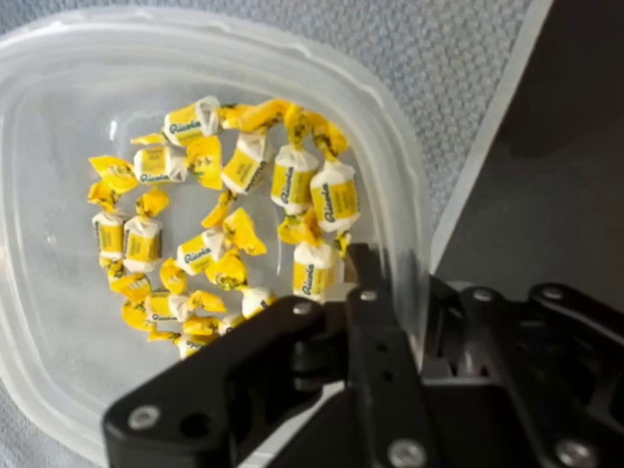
(1) Has the spot at (477, 156) got more than 140 millimetres of space between it and the camera? (yes/no)
Solution: Yes
(2) Compare the spot at (508, 313) with the spot at (363, 239): which one is closer to the camera?
Solution: The spot at (508, 313)
(3) Depth estimate for the spot at (382, 26), please. Give it in millimeters.
Solution: 192 millimetres
(4) Depth to the spot at (478, 21), please. Give it in millimeters.
Solution: 189 millimetres
(5) What's the distance from my viewpoint to the spot at (459, 268)? Give it in millimeters.
Solution: 237 millimetres
(6) What's the camera depth reading for the spot at (34, 448)? Give it in millimeters.
Solution: 342 millimetres
(7) How far apart, point to point, are the spot at (508, 313) and the spot at (363, 239)? Give it in millimeters.
Solution: 71 millimetres
